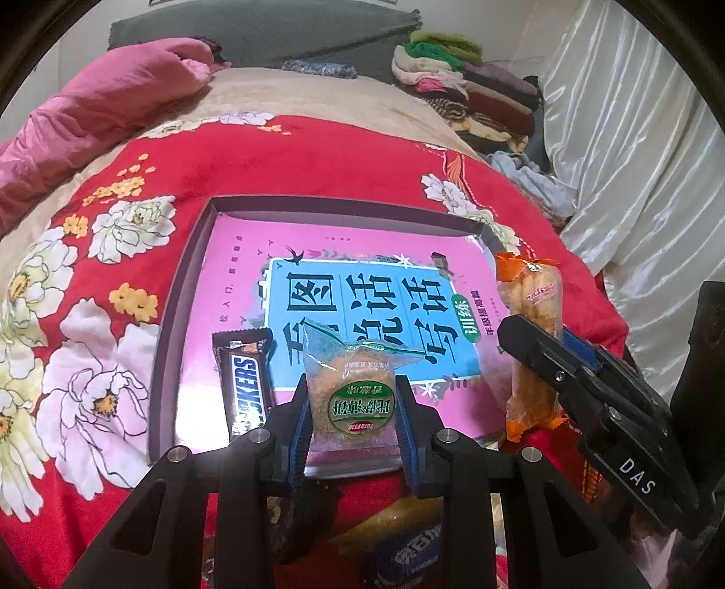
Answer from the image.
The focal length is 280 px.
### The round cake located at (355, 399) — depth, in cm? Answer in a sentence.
The z-distance from the camera to the round cake located at (355, 399) is 9.7 cm.

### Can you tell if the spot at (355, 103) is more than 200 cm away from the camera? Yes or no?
no

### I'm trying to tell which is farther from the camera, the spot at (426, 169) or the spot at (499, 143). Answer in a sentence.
Comparing the spot at (499, 143) and the spot at (426, 169), the more distant object is the spot at (499, 143).

